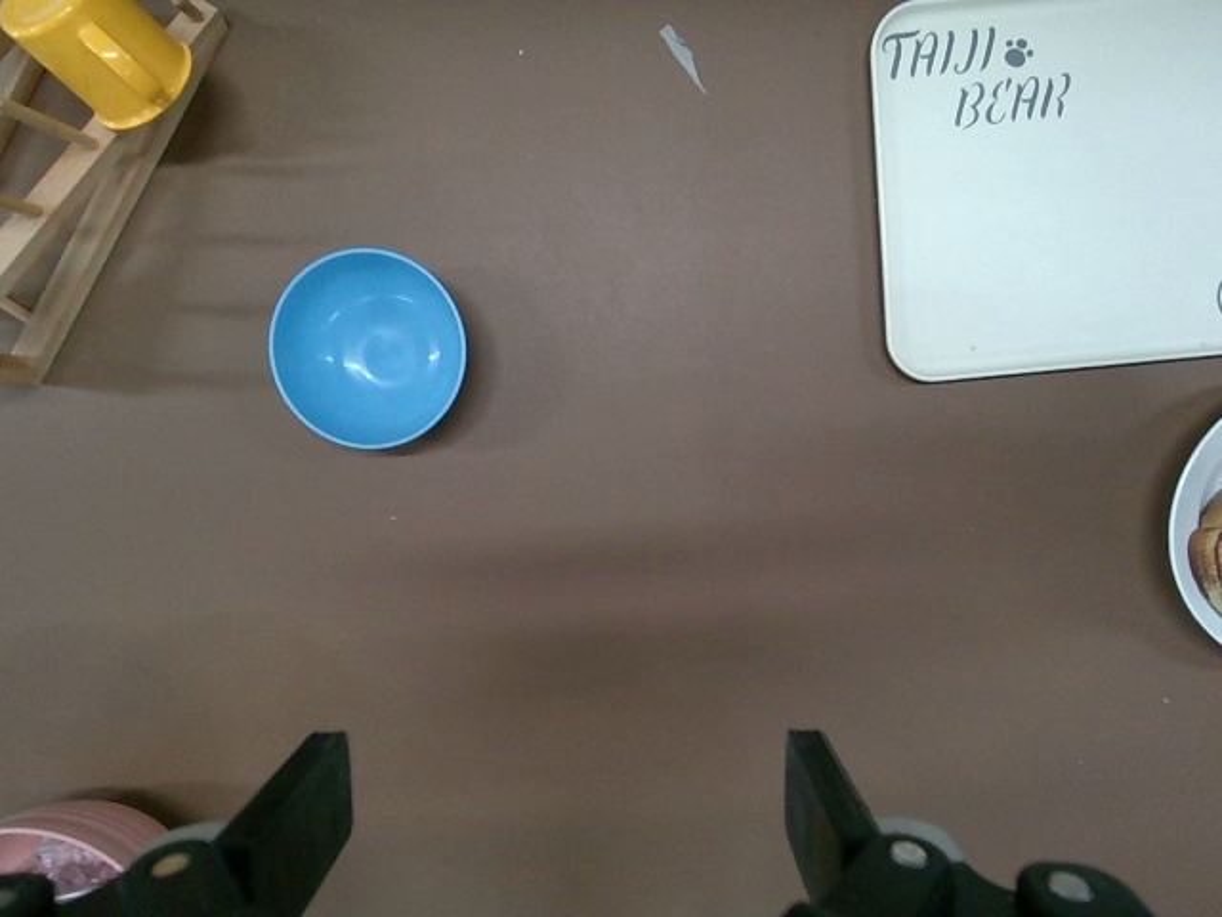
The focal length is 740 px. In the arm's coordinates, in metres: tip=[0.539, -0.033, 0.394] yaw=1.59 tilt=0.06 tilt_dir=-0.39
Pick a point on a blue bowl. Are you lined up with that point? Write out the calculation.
Blue bowl: at (367, 342)
Spot straight below the gripper: (616, 473)
Offset right in the picture: about -0.179 m
Offset up in the picture: about 0.100 m
Picture right, in the arm's axes = (cos(yaw), sin(yaw)) = (cos(1.59), sin(1.59)) = (-0.019, 1.000)
Picture up, in the arm's axes = (-sin(yaw), cos(yaw)) = (-1.000, -0.019)
Move = offset right * picture right + offset up * picture up = -0.179 * (-0.019, 1.000) + 0.100 * (-1.000, -0.019) = (-0.097, -0.181) m
Target = tip + move = (0.539, -0.033) + (-0.097, -0.181) = (0.442, -0.214) m
Distance to move = sqrt((-0.097)^2 + (-0.181)^2) = 0.205 m
Lined up (within 0.02 m)? 0.205 >= 0.02, so no
